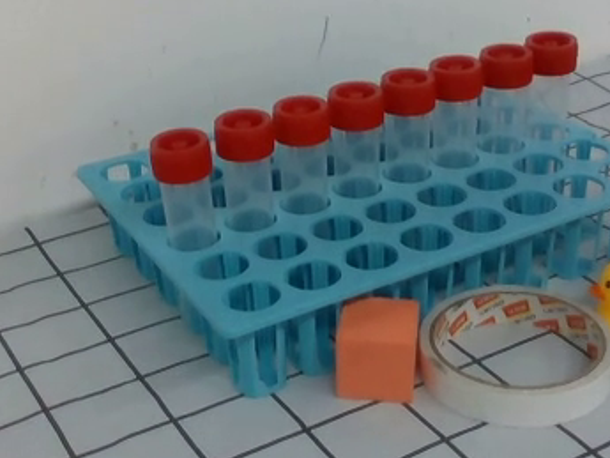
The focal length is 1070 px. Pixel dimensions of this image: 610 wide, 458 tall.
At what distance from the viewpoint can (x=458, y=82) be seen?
1.898ft

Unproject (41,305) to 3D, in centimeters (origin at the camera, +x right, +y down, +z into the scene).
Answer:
(-14.4, 4.2, 59.0)

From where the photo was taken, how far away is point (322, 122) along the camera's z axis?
538 millimetres

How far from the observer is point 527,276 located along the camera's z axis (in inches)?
22.61

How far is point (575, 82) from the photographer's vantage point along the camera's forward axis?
873 mm

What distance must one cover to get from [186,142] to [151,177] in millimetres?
103

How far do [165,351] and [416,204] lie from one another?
152 millimetres

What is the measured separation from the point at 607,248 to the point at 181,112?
0.28m

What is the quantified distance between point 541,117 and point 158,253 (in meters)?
0.24

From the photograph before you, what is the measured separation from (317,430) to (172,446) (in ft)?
0.21

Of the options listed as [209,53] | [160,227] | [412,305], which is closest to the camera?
[412,305]

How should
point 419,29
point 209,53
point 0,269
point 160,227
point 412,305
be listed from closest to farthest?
point 412,305 < point 160,227 < point 0,269 < point 209,53 < point 419,29

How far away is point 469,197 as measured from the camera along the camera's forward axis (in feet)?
1.88

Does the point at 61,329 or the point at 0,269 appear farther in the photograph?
the point at 0,269

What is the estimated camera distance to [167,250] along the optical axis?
21.20 inches

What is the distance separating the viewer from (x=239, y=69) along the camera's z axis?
720 mm

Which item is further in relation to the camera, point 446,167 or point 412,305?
point 446,167

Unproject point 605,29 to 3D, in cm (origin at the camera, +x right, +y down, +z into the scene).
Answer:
(25.2, -16.7, 91.5)

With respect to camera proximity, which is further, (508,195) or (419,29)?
(419,29)

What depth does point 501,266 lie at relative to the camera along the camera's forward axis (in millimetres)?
556

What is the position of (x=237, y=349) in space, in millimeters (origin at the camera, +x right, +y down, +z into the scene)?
(-31, 55, 492)

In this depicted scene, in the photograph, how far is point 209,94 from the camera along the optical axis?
2.342ft

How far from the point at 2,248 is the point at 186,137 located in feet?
0.60
